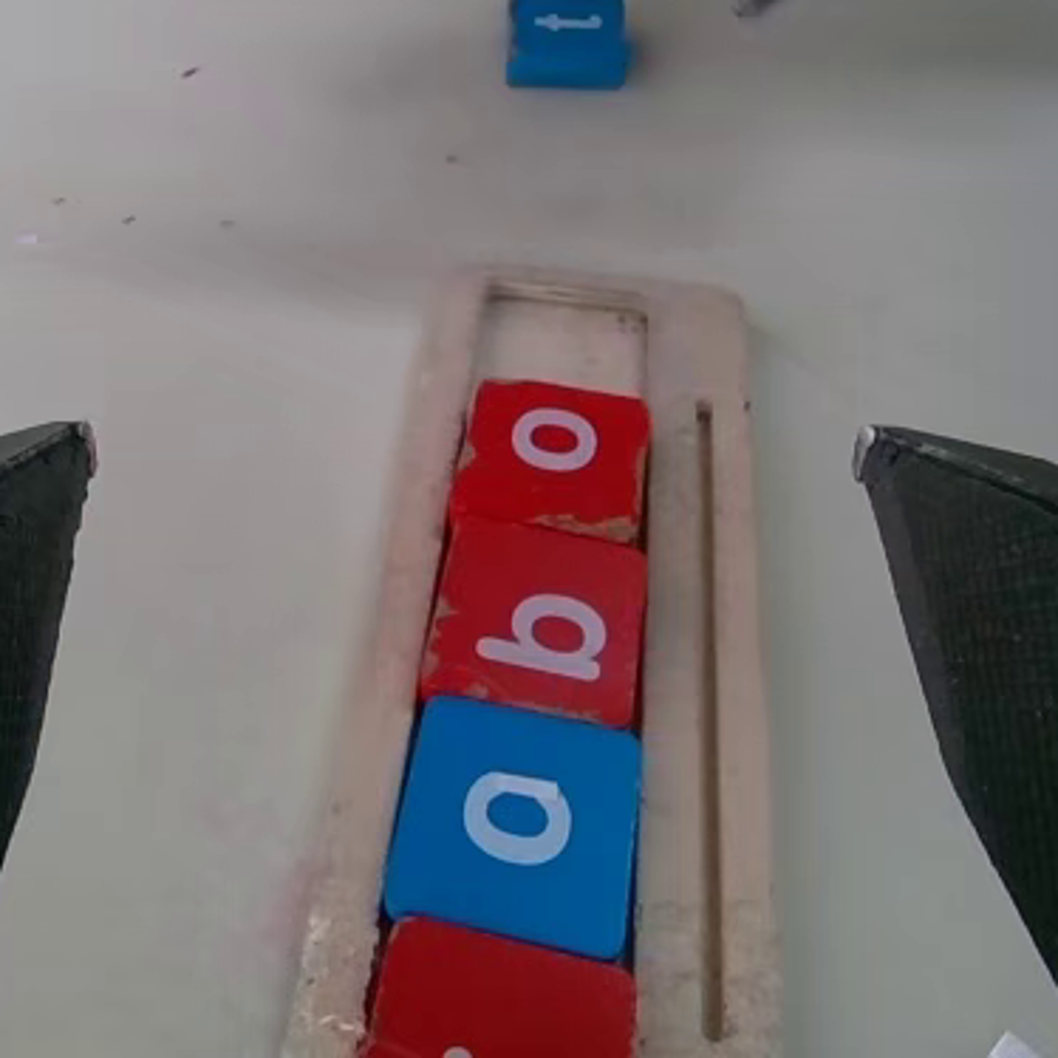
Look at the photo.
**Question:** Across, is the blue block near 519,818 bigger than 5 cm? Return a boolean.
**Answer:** False

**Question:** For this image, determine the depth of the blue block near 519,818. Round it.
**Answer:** 15 cm.

